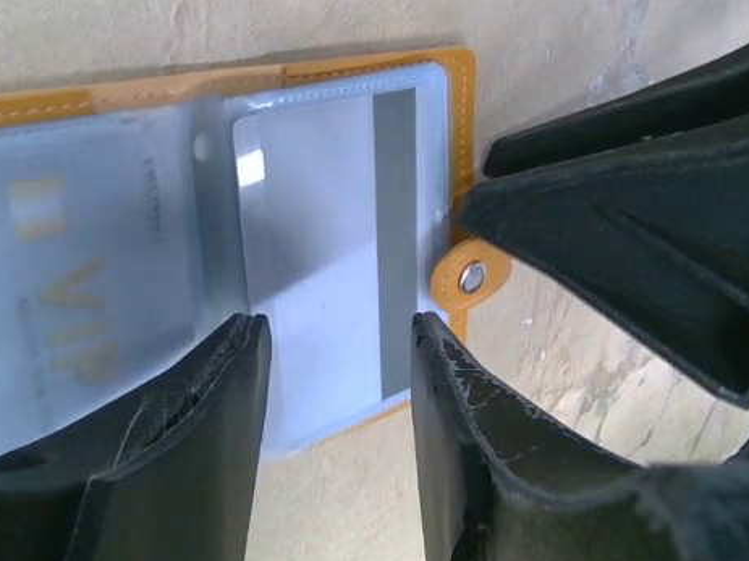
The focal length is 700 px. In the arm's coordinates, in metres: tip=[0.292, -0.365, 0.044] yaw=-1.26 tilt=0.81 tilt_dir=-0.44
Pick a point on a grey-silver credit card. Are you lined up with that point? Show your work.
Grey-silver credit card: pixel (317, 223)
Spot straight below the gripper: (289, 298)
Offset right in the image ≈ 0.007 m
Offset up in the image ≈ 0.018 m
Image right, in the arm's axes = (cos(yaw), sin(yaw)) = (cos(-1.26), sin(-1.26)) = (0.306, -0.952)
Image up, in the arm's axes = (-sin(yaw), cos(yaw)) = (0.952, 0.306)
Move = offset right × image right + offset up × image up = 0.007 × (0.306, -0.952) + 0.018 × (0.952, 0.306) = (0.019, -0.001) m
New position = tip + move = (0.292, -0.365) + (0.019, -0.001) = (0.311, -0.366) m
Length of the move = √(0.019² + (-0.001)²) = 0.019 m
Lined up (within 0.02 m)? 0.019 < 0.02, so yes
